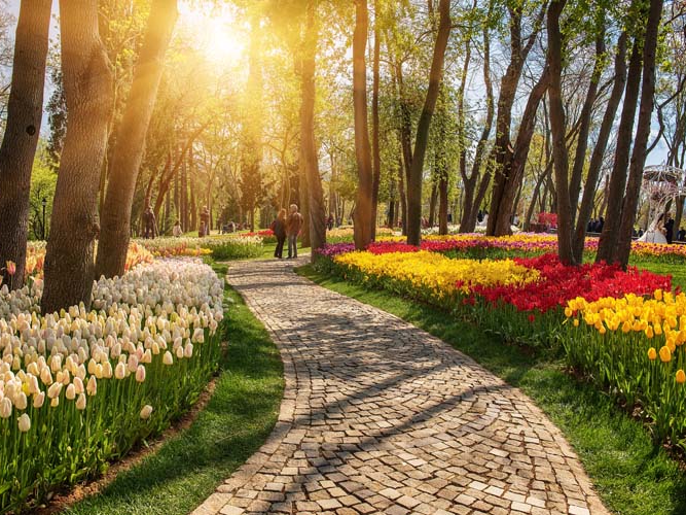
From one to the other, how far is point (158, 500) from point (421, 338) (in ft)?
15.9

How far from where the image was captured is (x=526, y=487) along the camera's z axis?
3.35 meters

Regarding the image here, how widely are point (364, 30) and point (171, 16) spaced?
826cm

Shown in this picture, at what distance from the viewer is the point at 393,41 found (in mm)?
17116

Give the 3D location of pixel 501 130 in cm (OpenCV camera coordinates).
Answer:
(670, -537, 2176)

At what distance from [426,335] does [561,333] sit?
2.08 metres

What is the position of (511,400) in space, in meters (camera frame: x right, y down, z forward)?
(1.63, 1.38, 4.99)

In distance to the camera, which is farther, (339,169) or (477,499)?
(339,169)

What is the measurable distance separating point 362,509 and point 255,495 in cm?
66

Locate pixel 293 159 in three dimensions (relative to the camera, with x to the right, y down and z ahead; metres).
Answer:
(-3.69, -7.32, 38.14)

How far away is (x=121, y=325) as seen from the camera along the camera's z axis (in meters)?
4.55

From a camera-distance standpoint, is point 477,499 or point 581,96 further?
point 581,96

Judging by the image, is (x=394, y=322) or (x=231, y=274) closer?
(x=394, y=322)

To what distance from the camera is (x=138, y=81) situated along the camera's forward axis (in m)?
7.13

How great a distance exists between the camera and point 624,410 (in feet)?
14.5

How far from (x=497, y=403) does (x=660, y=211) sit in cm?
2544

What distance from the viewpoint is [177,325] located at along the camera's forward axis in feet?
15.0

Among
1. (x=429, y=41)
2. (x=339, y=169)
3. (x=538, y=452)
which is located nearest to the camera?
(x=538, y=452)

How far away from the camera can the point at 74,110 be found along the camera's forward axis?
571 centimetres

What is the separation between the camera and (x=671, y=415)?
372 centimetres

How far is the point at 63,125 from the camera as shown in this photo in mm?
34830

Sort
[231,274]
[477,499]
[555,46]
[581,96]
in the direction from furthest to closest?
1. [581,96]
2. [231,274]
3. [555,46]
4. [477,499]

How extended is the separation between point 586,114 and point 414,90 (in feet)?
39.2
